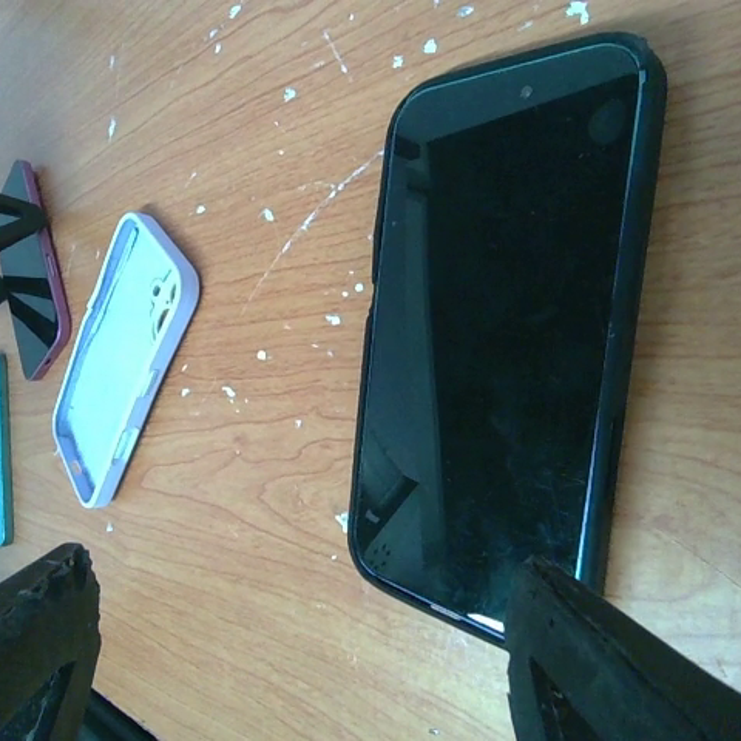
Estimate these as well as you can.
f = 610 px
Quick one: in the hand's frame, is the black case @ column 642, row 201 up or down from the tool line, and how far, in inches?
Up: 1.8 inches.

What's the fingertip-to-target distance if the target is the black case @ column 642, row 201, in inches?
Roughly 4.2 inches.

